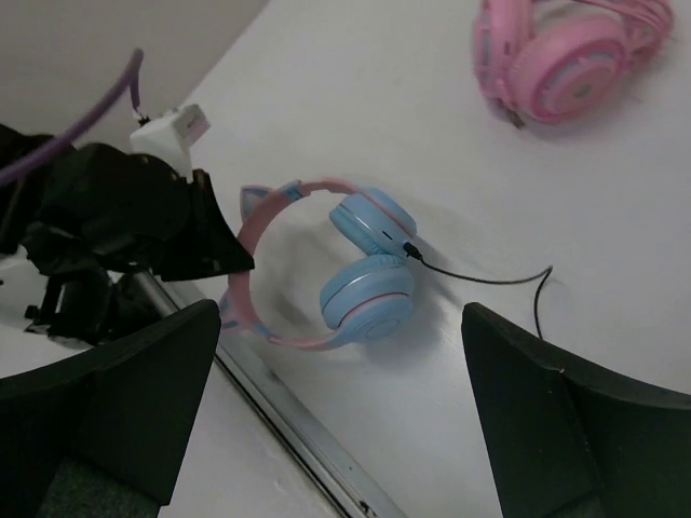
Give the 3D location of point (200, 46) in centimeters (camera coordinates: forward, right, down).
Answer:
(72.8, -26.8, -36.2)

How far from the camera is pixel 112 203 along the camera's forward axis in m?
0.254

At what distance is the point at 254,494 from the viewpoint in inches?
16.45

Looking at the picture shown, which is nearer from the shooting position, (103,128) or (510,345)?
(510,345)

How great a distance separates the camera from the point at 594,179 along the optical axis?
0.408 meters

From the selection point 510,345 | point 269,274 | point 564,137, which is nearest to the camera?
point 510,345

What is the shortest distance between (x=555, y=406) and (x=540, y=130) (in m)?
0.437

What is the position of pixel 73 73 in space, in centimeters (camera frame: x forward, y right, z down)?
(62.4, -41.9, -27.1)

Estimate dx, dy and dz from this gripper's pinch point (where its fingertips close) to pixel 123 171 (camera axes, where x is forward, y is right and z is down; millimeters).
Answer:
(110, -137, -72)

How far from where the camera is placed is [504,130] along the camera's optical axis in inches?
18.44

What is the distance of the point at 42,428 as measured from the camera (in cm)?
6.7

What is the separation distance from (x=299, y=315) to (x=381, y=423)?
0.151 meters

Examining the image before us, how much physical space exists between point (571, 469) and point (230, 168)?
62.3 centimetres

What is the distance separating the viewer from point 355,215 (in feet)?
1.220

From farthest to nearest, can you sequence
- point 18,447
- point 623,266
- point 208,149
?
point 208,149, point 623,266, point 18,447

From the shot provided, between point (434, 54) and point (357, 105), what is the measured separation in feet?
0.392

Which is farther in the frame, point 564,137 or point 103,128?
point 103,128

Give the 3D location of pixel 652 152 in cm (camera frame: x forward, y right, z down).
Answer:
(39.5, 28.1, -9.7)

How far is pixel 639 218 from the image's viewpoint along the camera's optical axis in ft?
1.238

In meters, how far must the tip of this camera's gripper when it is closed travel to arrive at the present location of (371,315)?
0.200

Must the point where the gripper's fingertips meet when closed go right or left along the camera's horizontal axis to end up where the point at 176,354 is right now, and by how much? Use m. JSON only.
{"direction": "left", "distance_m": 0.043}

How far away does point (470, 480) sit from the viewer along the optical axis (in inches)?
13.81

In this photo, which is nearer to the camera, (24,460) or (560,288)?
(24,460)

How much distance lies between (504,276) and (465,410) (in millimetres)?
130

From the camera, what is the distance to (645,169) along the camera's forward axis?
0.392 m

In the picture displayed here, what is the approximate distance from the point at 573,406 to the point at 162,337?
9.3 cm

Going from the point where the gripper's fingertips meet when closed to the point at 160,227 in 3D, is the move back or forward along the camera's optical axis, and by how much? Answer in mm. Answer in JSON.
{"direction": "forward", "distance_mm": 128}
